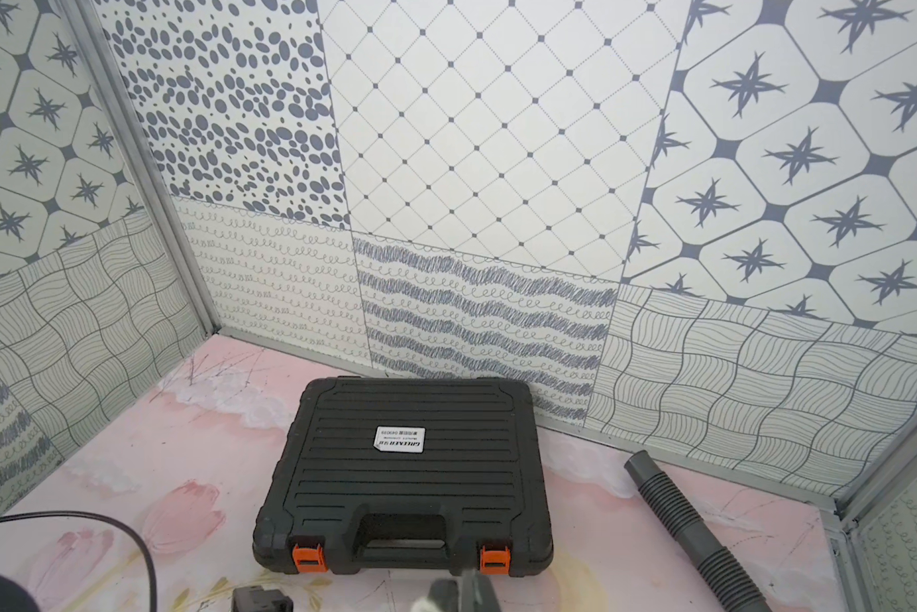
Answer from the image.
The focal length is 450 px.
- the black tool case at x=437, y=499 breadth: 35.9 centimetres
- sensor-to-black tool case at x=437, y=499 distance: 56.9 centimetres
